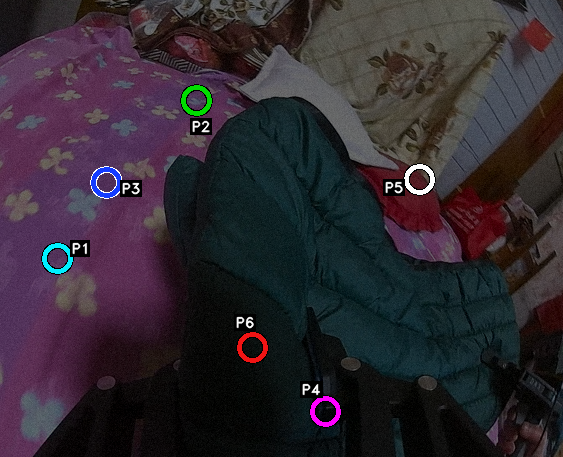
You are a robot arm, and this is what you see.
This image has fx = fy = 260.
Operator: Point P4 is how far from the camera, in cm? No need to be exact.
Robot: 6
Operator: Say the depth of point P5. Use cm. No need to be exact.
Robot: 69
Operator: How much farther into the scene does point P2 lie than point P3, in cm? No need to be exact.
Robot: 21
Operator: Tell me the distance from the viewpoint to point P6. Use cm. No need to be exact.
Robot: 8
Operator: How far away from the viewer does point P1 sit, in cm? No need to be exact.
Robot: 15
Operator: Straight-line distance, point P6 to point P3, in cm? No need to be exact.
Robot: 25
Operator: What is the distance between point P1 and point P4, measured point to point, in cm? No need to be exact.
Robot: 22
